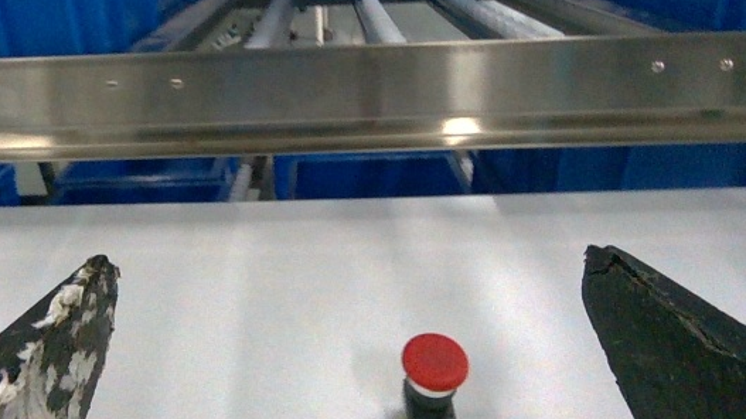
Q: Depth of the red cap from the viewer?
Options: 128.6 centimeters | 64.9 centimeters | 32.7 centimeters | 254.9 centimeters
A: 32.7 centimeters
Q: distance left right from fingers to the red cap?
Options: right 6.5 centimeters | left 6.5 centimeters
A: right 6.5 centimeters
